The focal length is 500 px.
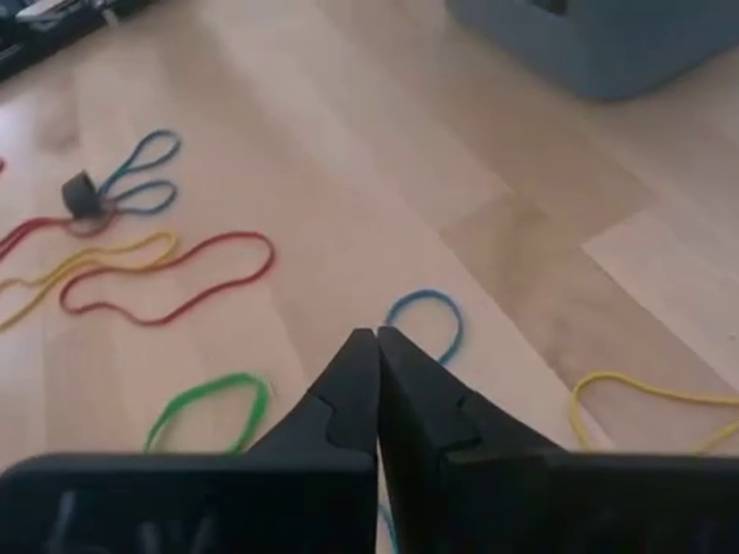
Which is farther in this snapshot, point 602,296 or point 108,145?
point 108,145

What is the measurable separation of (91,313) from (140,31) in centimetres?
35.5

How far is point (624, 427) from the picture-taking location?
0.19 m

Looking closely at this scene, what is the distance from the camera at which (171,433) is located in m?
0.23

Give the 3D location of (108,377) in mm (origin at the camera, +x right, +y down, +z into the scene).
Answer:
(-142, 55, 259)

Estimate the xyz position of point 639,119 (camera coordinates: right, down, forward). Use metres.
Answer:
(0.140, -0.082, 0.271)

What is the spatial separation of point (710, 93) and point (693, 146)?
0.04m

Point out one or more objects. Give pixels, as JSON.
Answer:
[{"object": "bands", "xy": [167, 285]}]

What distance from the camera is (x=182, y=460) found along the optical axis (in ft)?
0.11

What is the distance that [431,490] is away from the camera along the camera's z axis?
0.227 ft

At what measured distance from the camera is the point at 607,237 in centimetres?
23.7

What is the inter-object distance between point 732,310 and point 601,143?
10.5 cm

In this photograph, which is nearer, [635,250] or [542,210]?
[635,250]

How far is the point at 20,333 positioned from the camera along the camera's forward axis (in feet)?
0.97

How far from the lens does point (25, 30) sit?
0.51 m

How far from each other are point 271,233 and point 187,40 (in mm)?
285

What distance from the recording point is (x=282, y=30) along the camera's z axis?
422 millimetres

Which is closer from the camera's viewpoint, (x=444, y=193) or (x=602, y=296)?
(x=602, y=296)
